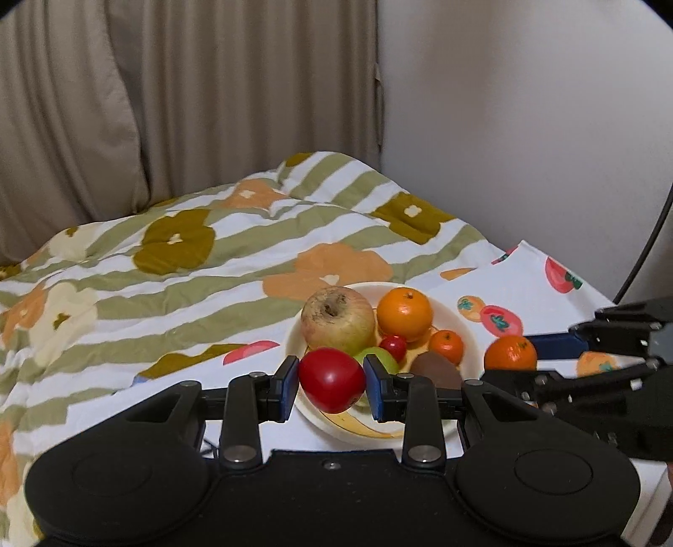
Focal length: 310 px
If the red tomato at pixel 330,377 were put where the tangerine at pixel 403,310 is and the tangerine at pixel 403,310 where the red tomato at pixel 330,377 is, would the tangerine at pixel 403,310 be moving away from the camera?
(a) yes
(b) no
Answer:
b
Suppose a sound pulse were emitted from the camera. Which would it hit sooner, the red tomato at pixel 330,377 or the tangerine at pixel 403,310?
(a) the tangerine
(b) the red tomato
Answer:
b
